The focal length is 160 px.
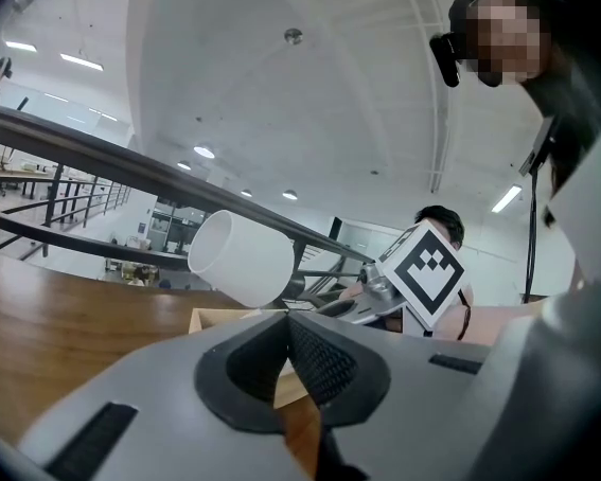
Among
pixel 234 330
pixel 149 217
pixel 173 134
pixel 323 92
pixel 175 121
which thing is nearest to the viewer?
pixel 234 330

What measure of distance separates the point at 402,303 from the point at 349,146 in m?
3.934

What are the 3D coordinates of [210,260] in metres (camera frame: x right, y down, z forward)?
(-0.204, 0.046, 0.331)

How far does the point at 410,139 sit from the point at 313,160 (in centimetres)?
240.8

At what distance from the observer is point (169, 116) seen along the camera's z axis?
2619 millimetres

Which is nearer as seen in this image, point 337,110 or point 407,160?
point 337,110

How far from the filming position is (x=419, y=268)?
0.116 m

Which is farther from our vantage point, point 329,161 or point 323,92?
point 329,161

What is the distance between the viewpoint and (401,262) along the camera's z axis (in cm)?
12.0

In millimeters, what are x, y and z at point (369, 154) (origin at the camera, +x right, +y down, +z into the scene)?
(1612, -1975, 3277)

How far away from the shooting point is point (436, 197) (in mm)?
3827

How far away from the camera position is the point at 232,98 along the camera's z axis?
7.615 feet

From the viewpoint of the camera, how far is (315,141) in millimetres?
3333

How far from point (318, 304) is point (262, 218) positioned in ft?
1.182

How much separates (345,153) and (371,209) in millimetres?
2870

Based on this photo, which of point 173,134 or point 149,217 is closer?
point 173,134

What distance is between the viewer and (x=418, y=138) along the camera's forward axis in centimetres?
238.2

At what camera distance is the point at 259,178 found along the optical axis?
5490mm

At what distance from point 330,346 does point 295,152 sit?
446.4cm

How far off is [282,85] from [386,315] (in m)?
3.323

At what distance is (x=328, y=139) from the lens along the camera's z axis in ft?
10.408

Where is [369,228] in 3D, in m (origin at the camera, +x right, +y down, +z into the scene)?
(2.721, -0.467, 6.076)

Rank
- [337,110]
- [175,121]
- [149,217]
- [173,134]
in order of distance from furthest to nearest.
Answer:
[149,217] → [173,134] → [175,121] → [337,110]
